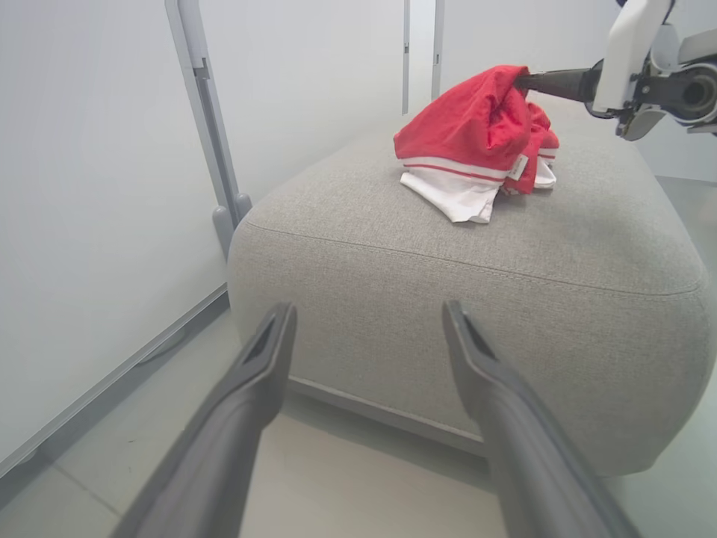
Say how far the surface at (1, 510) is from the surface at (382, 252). ~68.1 centimetres
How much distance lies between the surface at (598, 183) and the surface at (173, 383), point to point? ~78.2 centimetres
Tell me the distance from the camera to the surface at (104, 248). ~58.7 centimetres
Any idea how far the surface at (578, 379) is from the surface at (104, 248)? ~67.8 centimetres
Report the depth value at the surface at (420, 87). ~161.8 centimetres
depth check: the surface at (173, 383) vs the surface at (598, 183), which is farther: the surface at (173, 383)
